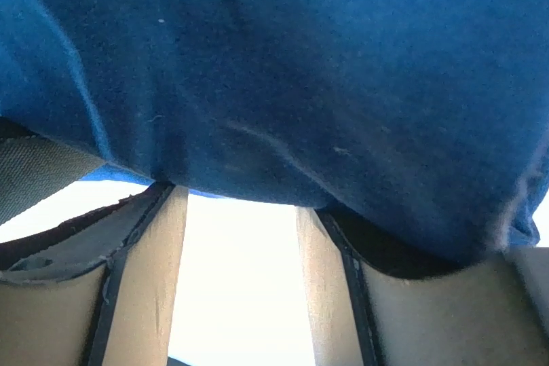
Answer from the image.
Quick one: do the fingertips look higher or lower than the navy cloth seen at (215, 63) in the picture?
lower
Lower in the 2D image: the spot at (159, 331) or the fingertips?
the spot at (159, 331)
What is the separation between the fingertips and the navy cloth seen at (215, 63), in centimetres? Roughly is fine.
6
